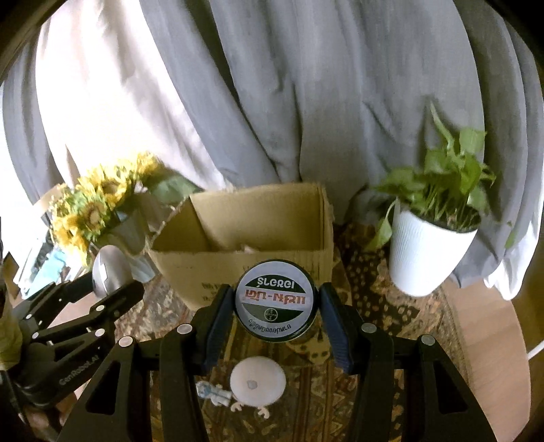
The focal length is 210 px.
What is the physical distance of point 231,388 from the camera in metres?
0.223

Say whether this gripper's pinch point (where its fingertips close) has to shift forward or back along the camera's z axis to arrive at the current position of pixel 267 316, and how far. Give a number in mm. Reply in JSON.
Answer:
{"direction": "back", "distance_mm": 23}

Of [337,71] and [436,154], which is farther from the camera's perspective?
[337,71]

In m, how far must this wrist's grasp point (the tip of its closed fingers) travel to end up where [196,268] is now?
0.144

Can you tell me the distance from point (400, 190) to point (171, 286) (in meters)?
0.340

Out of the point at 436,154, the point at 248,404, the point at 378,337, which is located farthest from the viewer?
the point at 248,404

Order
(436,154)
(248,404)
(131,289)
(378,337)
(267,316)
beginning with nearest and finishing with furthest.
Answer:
(378,337) → (267,316) → (131,289) → (436,154) → (248,404)

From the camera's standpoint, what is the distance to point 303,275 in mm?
113

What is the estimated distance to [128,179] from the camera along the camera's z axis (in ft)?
0.933

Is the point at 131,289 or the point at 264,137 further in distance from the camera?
the point at 264,137

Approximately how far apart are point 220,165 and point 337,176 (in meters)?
0.266

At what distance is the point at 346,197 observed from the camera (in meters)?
0.351

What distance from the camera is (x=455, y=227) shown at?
0.197m

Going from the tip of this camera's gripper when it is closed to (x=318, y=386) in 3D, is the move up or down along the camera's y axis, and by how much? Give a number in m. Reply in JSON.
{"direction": "down", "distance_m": 0.161}

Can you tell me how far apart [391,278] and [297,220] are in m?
0.196

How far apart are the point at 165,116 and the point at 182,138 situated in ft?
0.212

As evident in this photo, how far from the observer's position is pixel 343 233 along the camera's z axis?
41.3 centimetres

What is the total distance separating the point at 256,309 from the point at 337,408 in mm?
210

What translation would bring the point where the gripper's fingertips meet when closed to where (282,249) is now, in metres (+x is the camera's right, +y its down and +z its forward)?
(0.013, -0.005, 0.270)

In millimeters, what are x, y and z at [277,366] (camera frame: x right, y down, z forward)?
(3, 169, 228)

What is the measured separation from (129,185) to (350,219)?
428 mm

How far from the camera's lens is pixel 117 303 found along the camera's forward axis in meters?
0.106

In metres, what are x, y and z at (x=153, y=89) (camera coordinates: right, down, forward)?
(-0.248, -0.291, 0.297)

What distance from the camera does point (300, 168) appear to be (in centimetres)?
36.0

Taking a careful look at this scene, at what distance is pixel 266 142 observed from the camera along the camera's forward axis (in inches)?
13.27

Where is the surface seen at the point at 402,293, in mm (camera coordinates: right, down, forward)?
(213, 101, 295)

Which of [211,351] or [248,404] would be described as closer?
[211,351]
